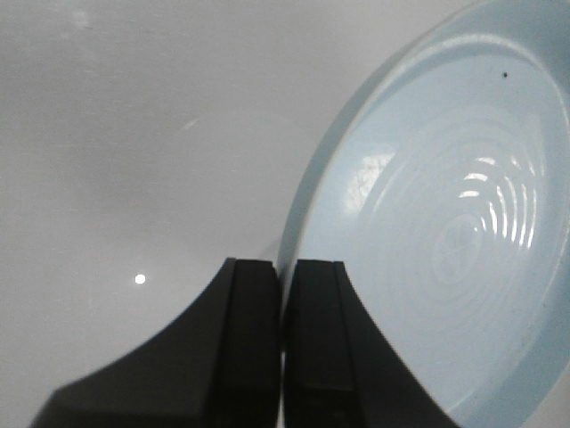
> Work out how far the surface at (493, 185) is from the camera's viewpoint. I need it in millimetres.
About 167 millimetres from the camera.
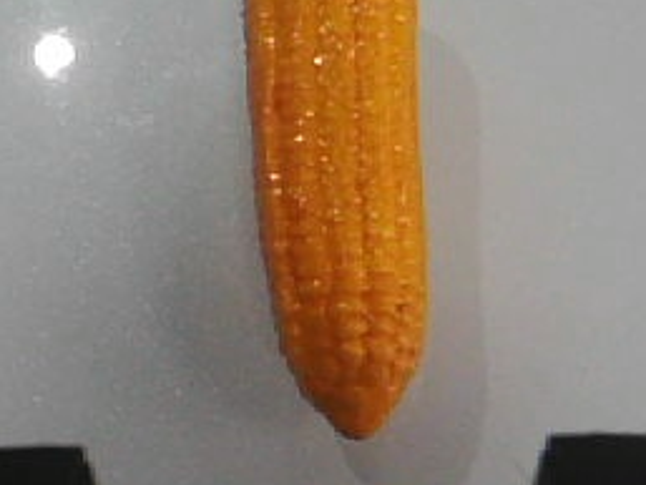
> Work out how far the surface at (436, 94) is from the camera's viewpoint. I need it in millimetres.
About 340 millimetres from the camera.
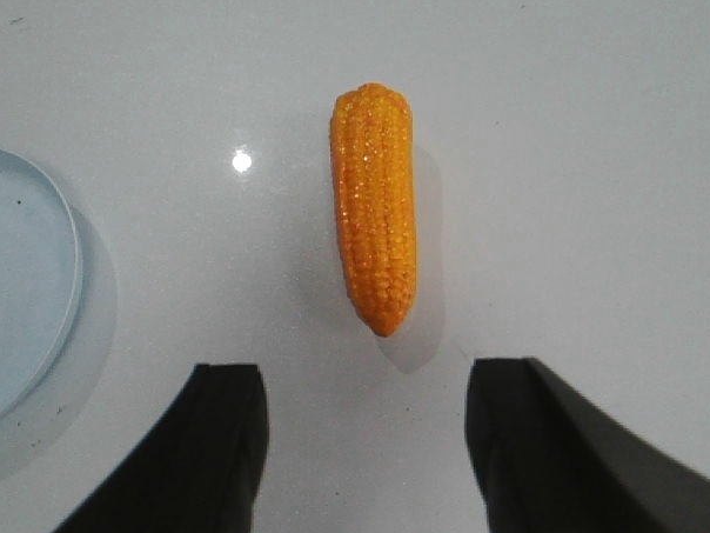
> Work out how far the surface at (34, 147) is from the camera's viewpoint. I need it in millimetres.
About 371 millimetres from the camera.
